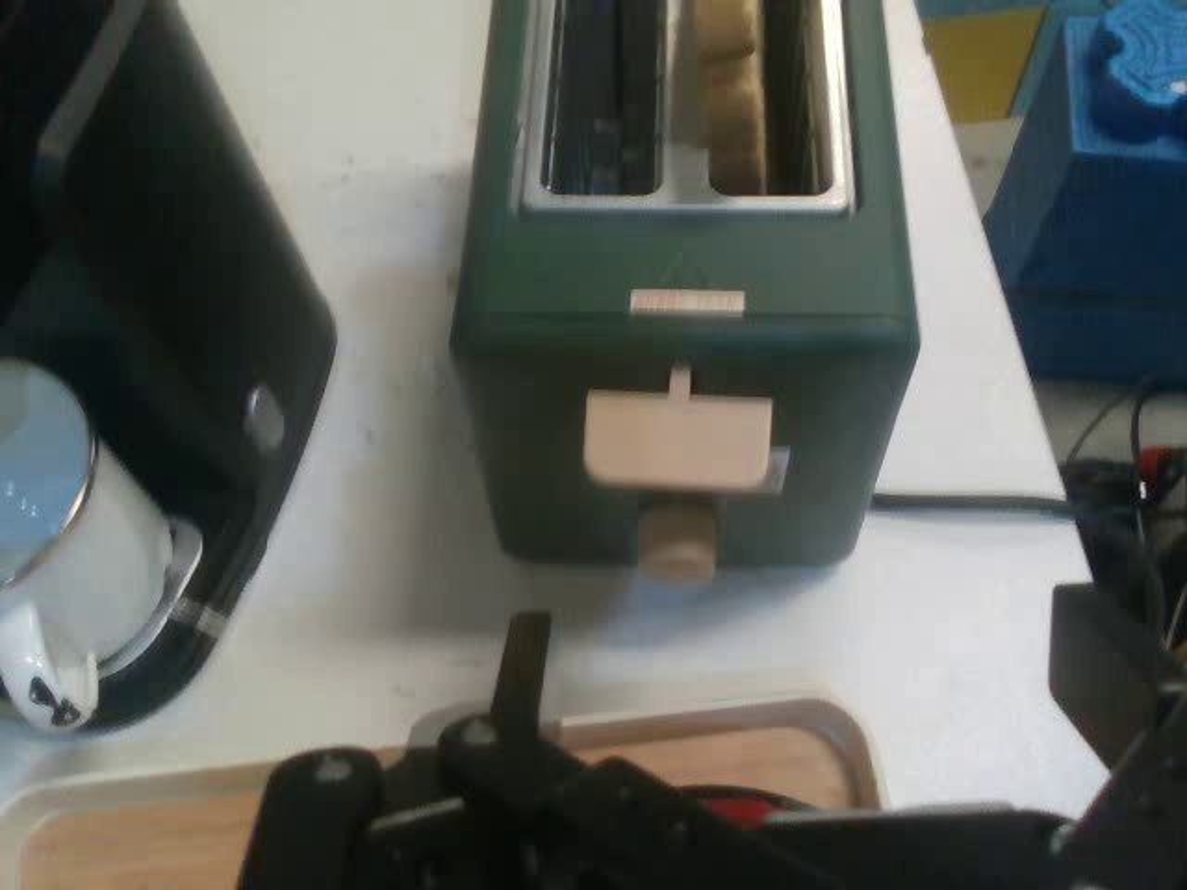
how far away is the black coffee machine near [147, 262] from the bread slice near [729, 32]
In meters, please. 0.181 m.
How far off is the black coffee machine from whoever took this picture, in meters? 0.336 m.
